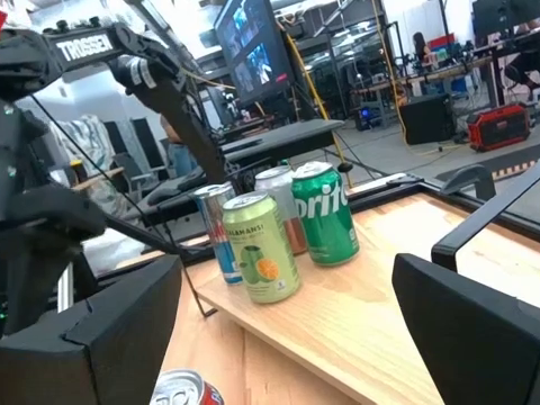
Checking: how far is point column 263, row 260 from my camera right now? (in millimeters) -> ~403 millimetres
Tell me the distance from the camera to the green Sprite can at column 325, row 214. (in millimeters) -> ~448 millimetres
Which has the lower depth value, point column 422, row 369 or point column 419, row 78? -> Point column 422, row 369
